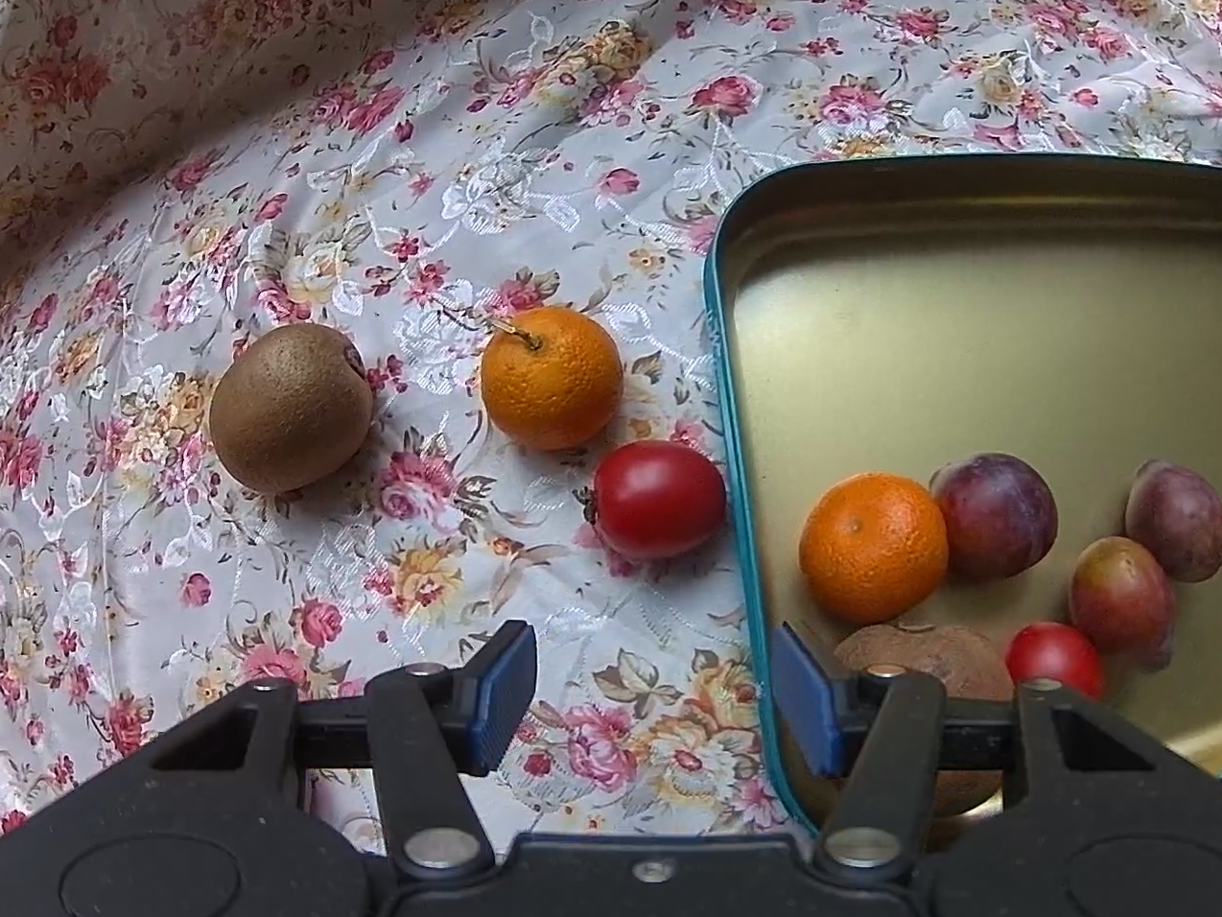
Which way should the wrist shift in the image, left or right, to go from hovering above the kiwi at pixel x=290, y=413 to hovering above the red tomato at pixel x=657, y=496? Right
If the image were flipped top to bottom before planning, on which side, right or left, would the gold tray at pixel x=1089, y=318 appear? Right
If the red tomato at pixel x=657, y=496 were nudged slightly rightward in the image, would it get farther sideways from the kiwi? Yes
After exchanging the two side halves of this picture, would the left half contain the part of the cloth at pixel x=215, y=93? No
